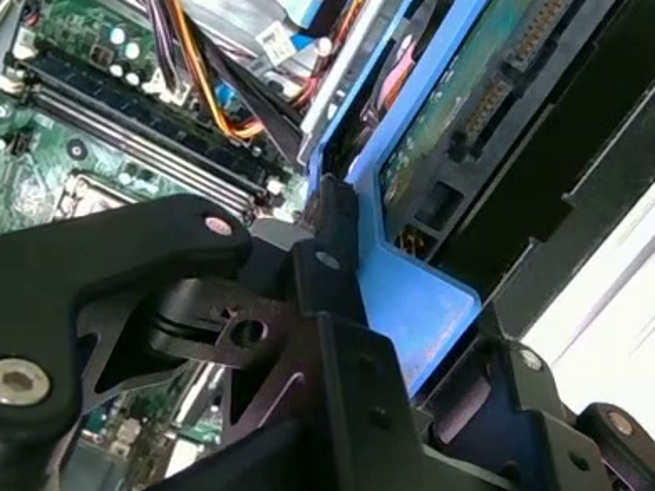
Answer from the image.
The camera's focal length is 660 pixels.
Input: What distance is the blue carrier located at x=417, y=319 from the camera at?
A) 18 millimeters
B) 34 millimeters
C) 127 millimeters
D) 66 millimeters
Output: C
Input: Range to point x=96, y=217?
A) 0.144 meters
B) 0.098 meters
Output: B
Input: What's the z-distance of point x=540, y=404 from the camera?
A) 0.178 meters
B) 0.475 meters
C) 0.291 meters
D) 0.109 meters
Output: D
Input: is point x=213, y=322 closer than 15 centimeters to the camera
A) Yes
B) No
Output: A
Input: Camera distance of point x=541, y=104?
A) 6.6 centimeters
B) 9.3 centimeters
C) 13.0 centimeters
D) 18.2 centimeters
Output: C
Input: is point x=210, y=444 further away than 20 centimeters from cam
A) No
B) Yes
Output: B
